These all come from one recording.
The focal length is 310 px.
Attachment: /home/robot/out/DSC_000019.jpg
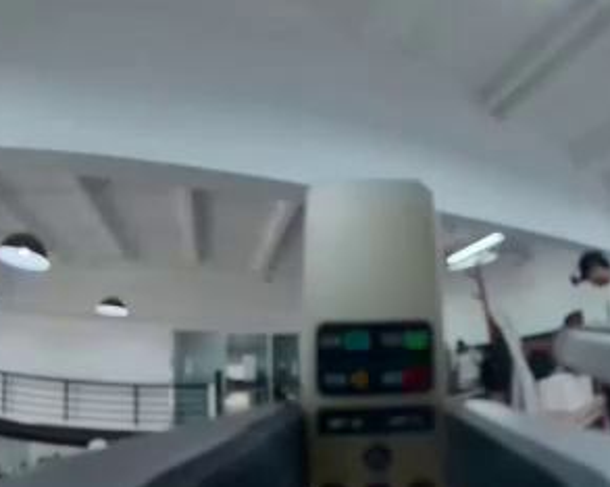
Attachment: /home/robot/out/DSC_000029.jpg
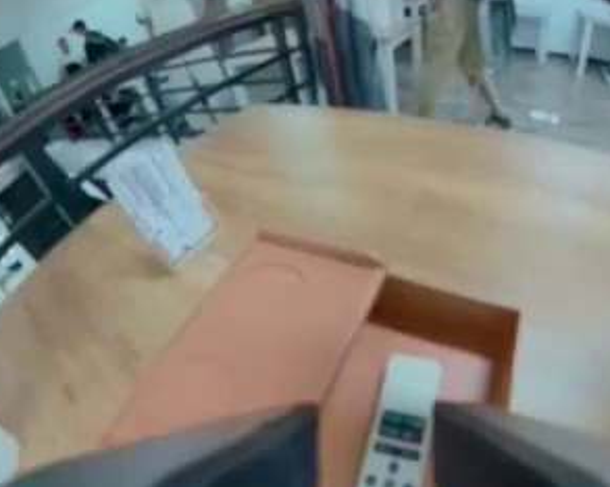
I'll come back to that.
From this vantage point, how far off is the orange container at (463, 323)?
0.8 ft.

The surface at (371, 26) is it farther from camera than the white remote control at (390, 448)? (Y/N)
Y.

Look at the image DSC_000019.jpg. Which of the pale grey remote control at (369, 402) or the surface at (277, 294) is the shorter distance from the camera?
The pale grey remote control at (369, 402).

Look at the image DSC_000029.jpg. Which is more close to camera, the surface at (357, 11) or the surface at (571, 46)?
The surface at (357, 11).

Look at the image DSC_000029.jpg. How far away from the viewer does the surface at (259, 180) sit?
1.8 ft.

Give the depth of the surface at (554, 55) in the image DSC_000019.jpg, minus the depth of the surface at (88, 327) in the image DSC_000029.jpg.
5.3 ft.

